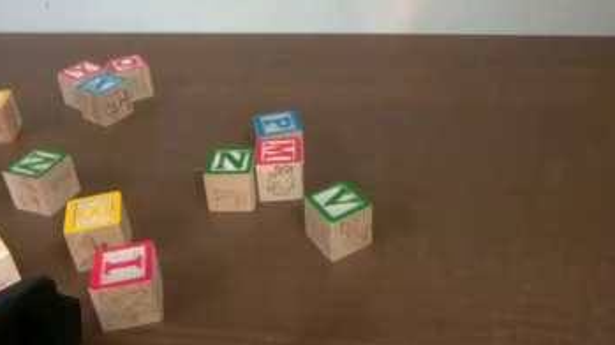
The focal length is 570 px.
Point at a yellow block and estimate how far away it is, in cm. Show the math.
Position in the image: (94, 210)
Edges: (65, 218), (120, 207)
Size in pixels = √((120 − 65)² + (218 − 207)²) = 56 px
Actual size ≈ 3.1 cm
Depth = focal length × actual size ÷ size in pixels = 570 × 3.1 ÷ 56 = 31.6 cm
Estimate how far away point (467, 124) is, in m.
0.471
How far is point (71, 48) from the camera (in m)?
0.607
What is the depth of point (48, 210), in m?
0.371
